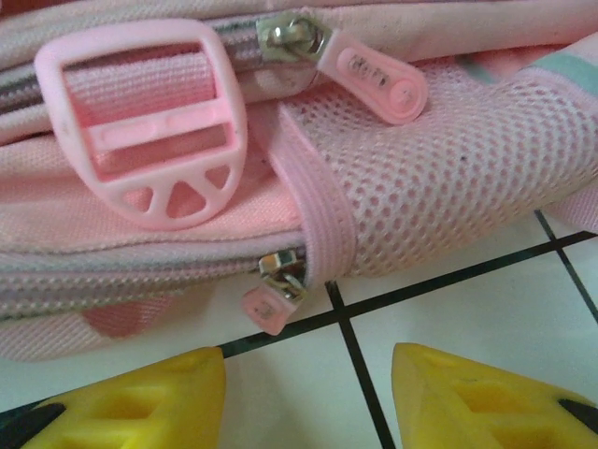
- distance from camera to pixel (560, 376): 12 cm
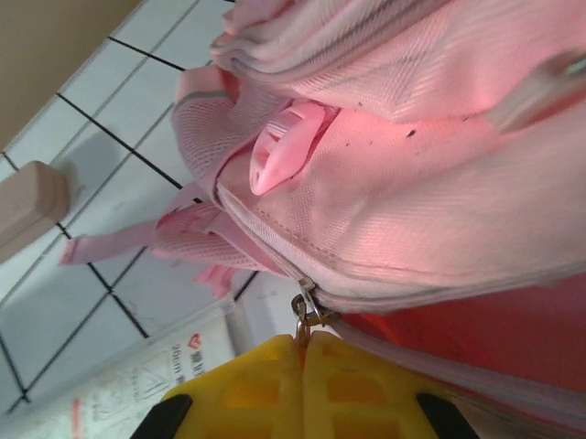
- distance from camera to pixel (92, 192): 35 cm
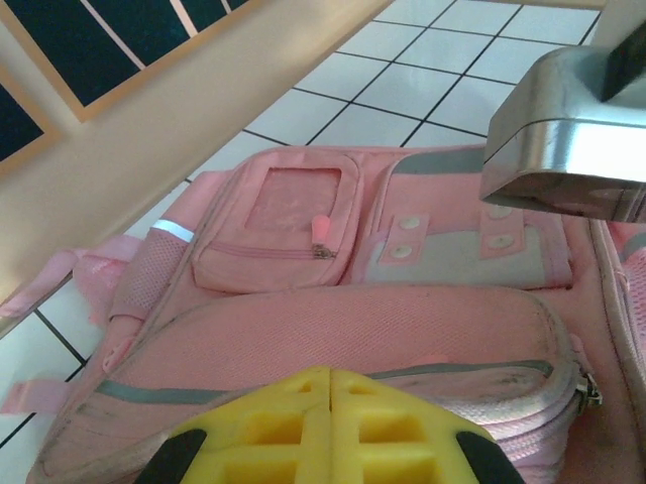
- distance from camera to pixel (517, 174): 9 cm
